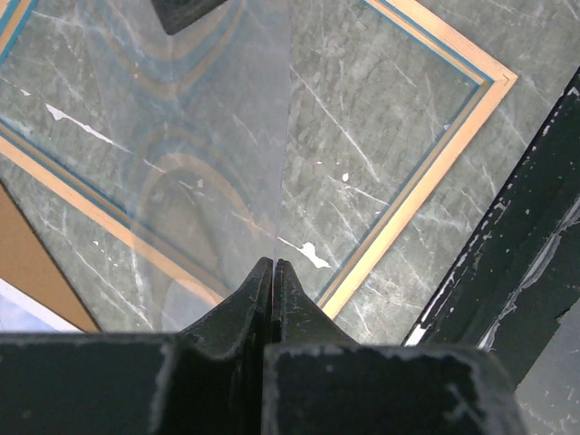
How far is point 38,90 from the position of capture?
1.287 ft

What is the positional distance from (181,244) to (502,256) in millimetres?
316

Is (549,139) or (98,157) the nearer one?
(549,139)

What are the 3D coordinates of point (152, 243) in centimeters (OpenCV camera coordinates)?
(-14.0, 2.6, 39.9)

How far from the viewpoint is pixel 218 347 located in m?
0.071

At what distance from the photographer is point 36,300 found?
411 mm

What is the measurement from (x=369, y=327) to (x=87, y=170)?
0.327 meters

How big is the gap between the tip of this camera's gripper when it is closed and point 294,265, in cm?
24.4

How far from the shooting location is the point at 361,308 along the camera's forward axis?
0.392 m

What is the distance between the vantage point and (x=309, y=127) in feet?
1.236

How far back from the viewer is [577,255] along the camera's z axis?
14.39 inches

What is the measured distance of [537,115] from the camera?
0.360 m

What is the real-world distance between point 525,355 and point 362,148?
259 millimetres

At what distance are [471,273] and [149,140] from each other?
34.2cm

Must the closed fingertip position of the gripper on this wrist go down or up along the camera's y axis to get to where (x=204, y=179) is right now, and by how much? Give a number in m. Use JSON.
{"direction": "up", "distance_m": 0.056}

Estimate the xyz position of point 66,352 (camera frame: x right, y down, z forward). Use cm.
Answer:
(-1.9, 1.2, 3.3)

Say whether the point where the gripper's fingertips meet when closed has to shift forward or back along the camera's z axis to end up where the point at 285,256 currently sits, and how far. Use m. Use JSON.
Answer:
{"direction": "forward", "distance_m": 0.242}

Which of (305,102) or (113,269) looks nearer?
(305,102)

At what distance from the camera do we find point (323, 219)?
38.5 centimetres

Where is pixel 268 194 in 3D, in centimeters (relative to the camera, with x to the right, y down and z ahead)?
(-2.1, -2.3, 38.5)

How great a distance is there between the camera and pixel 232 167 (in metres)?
0.385

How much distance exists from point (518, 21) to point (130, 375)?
0.435 metres

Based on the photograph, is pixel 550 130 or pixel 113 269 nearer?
pixel 550 130

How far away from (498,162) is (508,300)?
133 mm

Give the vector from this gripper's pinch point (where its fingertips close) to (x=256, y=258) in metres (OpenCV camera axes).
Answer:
(-0.029, 0.023, 0.244)
